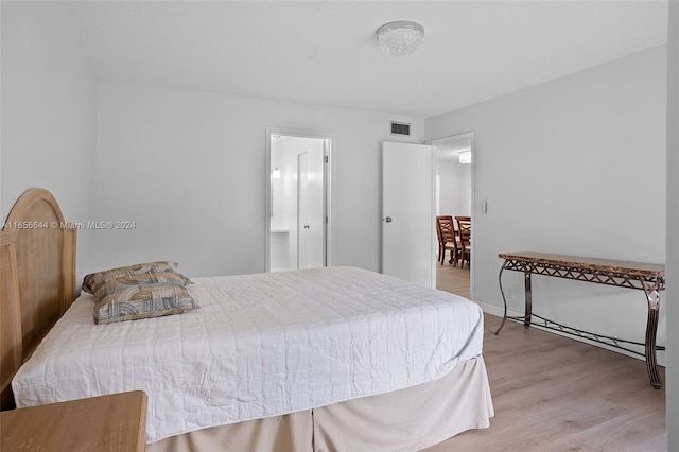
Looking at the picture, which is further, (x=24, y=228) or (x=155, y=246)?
(x=155, y=246)

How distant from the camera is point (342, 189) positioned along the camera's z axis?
4.66 meters

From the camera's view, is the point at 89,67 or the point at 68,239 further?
the point at 89,67

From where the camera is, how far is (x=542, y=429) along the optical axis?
2.04 meters

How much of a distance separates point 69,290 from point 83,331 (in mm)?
938

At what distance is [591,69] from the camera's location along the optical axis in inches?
130

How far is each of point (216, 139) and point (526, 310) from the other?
11.8 feet

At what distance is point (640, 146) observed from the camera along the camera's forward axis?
2988 millimetres

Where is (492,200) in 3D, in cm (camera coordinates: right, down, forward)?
(170, -29, 426)

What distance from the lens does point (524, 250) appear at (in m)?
3.92

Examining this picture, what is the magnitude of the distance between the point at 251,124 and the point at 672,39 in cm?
404

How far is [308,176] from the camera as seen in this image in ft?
17.3

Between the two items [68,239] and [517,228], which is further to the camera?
[517,228]

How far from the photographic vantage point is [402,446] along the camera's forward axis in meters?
1.85

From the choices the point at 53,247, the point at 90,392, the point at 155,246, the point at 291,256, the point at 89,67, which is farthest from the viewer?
the point at 291,256

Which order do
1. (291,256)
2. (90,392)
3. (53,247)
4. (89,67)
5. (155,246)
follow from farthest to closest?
(291,256), (155,246), (89,67), (53,247), (90,392)

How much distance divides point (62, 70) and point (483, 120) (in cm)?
388

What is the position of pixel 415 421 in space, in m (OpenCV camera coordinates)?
(0.37, 0.97, 1.89)

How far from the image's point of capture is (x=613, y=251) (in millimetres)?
3168

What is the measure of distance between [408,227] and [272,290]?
9.46 ft

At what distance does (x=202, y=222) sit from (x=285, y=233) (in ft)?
9.10

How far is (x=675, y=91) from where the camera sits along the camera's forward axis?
493mm

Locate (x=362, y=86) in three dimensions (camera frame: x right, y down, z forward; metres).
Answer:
(0.23, -1.39, 3.82)
